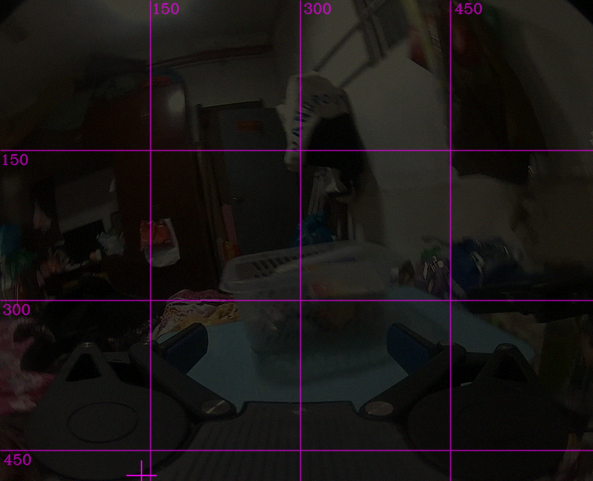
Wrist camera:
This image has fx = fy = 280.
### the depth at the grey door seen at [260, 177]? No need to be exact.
~9 feet

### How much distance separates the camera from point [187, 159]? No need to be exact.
~8 feet

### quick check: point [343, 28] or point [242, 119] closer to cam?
Point [343, 28]

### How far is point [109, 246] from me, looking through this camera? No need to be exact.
~8 feet

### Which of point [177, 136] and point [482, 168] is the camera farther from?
Point [177, 136]

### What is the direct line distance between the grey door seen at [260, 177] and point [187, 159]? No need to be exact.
~3 feet

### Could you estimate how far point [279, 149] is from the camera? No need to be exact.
~9 feet

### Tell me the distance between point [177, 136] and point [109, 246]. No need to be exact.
~4 feet

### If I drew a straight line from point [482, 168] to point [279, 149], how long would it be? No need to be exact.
~8 feet

